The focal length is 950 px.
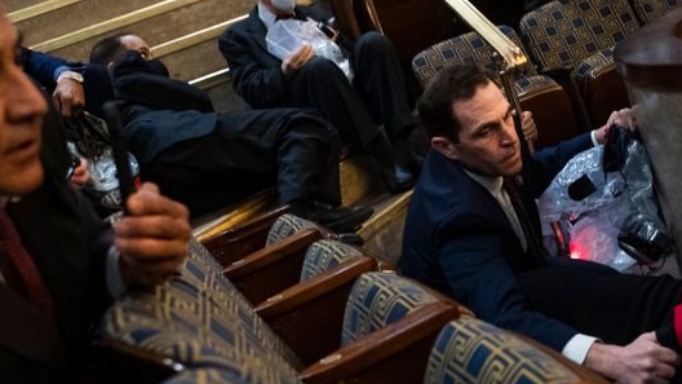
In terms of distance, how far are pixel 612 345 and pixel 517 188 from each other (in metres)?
0.43

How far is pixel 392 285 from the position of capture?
1040 mm

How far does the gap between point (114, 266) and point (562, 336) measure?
62 cm

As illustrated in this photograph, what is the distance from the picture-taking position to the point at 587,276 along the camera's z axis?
130 centimetres

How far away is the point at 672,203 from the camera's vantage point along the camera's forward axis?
4.31 ft

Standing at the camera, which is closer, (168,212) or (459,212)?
(168,212)

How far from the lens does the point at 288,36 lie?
2514mm

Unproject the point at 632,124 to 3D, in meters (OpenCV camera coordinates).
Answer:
(0.47, -0.11, 1.48)

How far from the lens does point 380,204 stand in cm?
232

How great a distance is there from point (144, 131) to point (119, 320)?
1.64 metres

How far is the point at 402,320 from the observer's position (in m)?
0.94

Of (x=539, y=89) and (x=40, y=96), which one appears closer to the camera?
(x=40, y=96)

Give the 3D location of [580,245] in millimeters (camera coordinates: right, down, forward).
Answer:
(420, 93, 1626)

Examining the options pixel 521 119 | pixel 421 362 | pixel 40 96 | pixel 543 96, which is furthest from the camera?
pixel 543 96

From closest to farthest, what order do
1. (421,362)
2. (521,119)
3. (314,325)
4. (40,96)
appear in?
(40,96), (421,362), (314,325), (521,119)

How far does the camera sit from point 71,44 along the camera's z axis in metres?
3.00

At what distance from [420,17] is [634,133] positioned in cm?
143

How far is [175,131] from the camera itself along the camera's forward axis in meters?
2.24

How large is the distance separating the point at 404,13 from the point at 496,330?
2.09 meters

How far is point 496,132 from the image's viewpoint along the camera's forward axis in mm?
1424

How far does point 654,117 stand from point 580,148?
44 cm

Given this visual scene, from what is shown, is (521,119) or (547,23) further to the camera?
(547,23)

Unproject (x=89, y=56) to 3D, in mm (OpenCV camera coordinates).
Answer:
(-696, -380, 2814)
